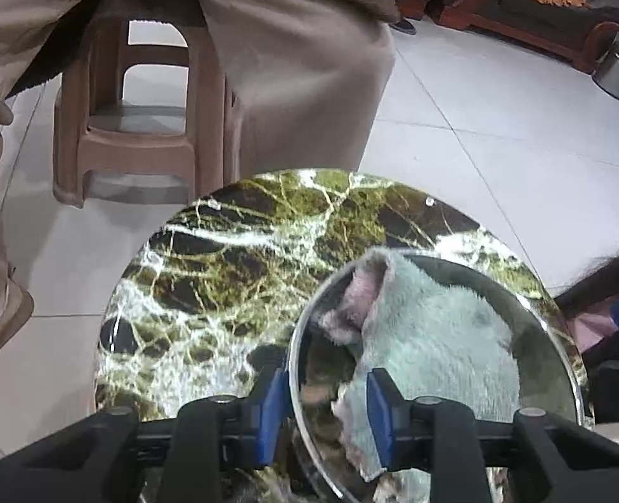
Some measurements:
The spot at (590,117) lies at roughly 168 centimeters from the camera.
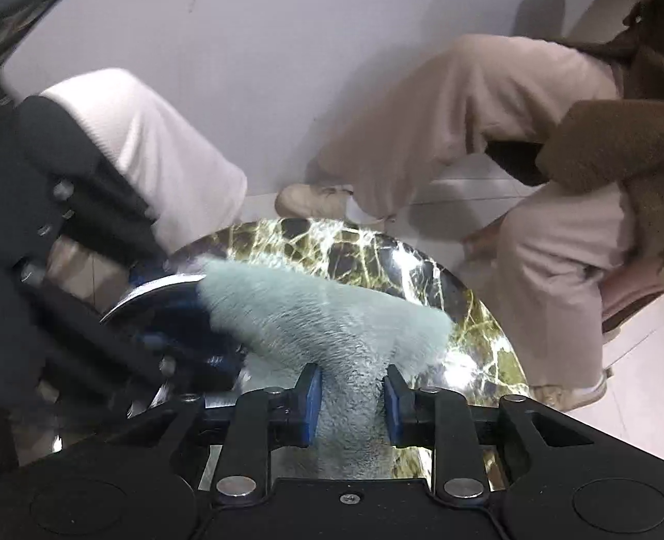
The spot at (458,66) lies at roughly 51 centimeters from the camera.
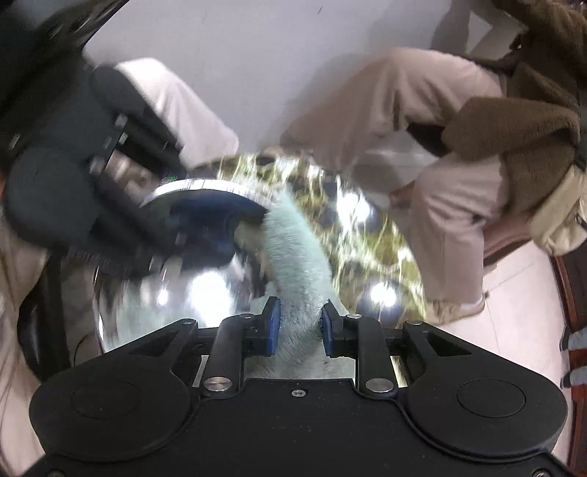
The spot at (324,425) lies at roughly 5 centimeters from the camera.
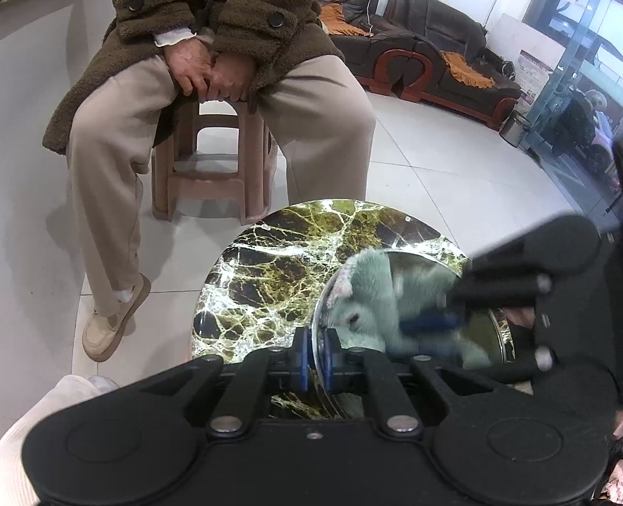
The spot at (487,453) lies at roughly 4 centimeters from the camera.
